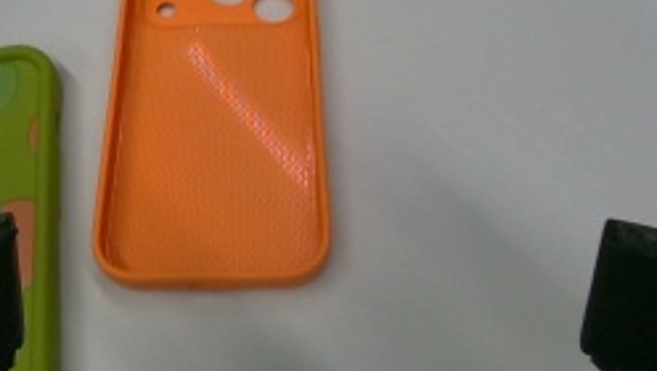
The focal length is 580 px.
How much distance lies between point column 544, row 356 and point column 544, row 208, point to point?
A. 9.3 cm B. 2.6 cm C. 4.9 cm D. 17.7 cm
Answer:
C. 4.9 cm
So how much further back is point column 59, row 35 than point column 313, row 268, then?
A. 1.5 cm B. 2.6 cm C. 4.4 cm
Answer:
C. 4.4 cm
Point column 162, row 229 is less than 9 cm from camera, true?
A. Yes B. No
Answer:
B. No
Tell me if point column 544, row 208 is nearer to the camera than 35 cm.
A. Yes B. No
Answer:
A. Yes
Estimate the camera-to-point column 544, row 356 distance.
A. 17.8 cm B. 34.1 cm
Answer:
A. 17.8 cm
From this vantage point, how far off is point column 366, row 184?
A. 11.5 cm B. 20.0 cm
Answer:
B. 20.0 cm
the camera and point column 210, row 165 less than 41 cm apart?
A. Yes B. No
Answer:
A. Yes
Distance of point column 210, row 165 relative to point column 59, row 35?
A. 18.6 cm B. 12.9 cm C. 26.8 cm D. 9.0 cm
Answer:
D. 9.0 cm
